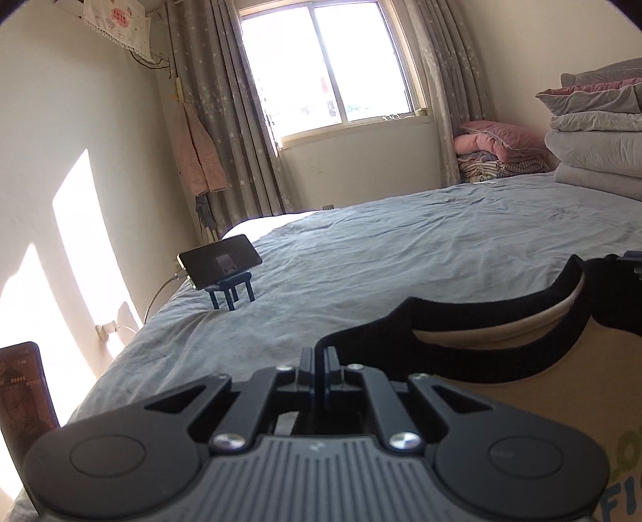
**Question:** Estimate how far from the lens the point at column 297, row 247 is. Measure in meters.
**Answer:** Somewhere near 0.797 meters.

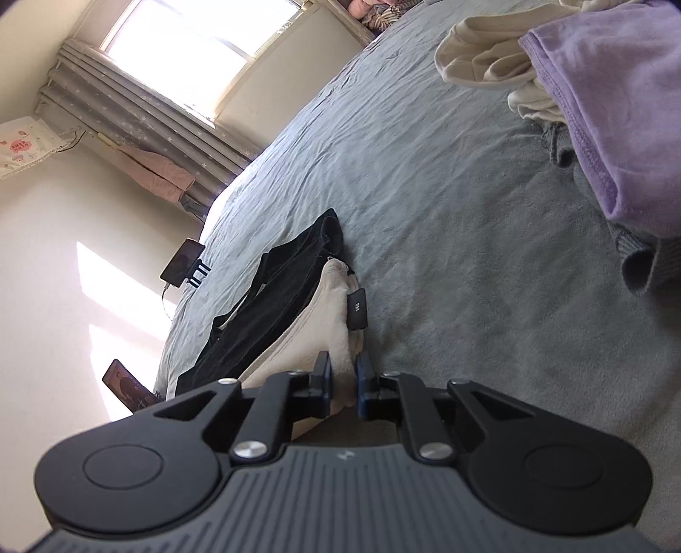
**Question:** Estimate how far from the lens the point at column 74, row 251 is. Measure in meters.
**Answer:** Somewhere near 1.338 meters.

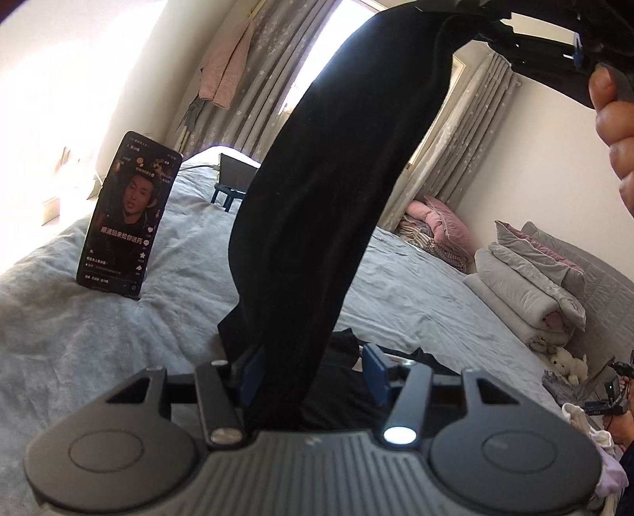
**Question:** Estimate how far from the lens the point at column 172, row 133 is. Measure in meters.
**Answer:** Somewhere near 1.973 meters.

